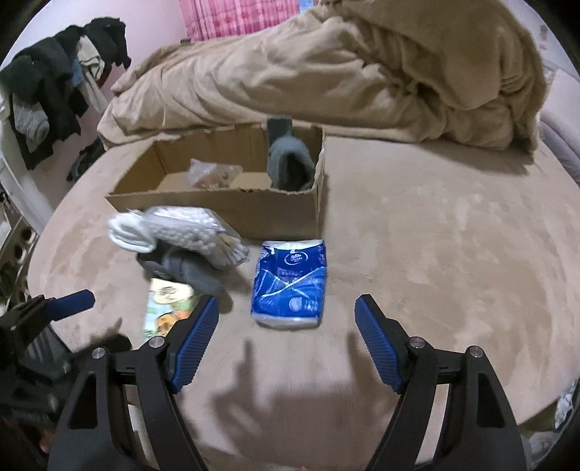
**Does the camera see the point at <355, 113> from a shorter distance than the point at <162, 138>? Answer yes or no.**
yes

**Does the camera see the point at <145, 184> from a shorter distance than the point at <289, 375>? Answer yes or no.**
no

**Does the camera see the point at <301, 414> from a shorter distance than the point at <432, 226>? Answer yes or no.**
yes

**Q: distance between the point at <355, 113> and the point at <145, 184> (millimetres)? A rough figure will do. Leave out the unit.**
345

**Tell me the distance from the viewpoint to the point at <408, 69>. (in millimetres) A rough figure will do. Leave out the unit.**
252

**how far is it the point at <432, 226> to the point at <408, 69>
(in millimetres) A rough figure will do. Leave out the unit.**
278

